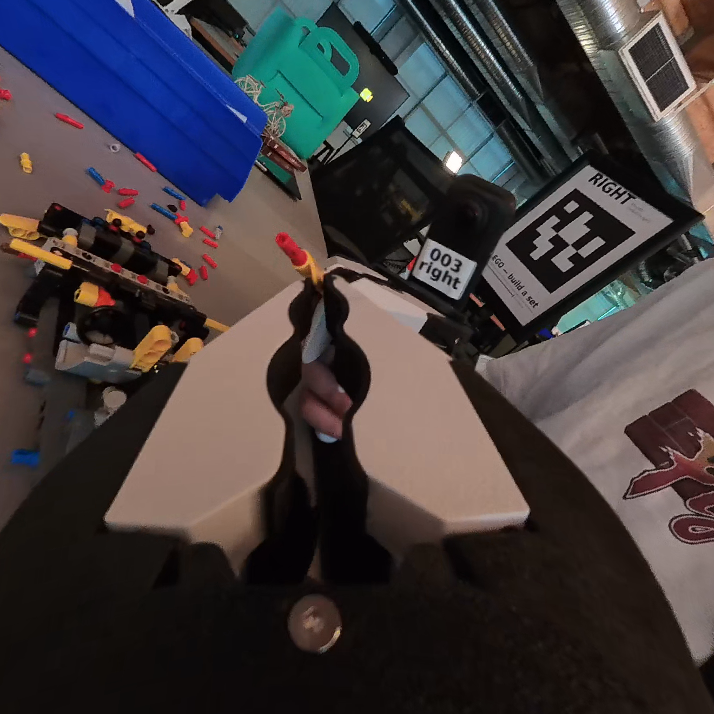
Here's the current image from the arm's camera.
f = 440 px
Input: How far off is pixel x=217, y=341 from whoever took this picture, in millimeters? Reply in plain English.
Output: From the viewpoint of this photo, pixel x=217, y=341 is 99 mm away.
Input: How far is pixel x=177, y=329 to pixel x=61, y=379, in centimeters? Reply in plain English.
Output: Measured point to point, pixel x=177, y=329 and pixel x=61, y=379 are 6.9 cm apart.
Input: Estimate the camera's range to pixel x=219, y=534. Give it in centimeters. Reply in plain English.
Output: The range from the camera to pixel x=219, y=534 is 6.6 cm.
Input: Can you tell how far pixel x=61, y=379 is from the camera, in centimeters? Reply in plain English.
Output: Pixel x=61, y=379 sits 18.4 cm from the camera.
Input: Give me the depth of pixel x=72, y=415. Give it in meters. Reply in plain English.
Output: Pixel x=72, y=415 sits 0.174 m from the camera.
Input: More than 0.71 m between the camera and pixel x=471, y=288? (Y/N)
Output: N.
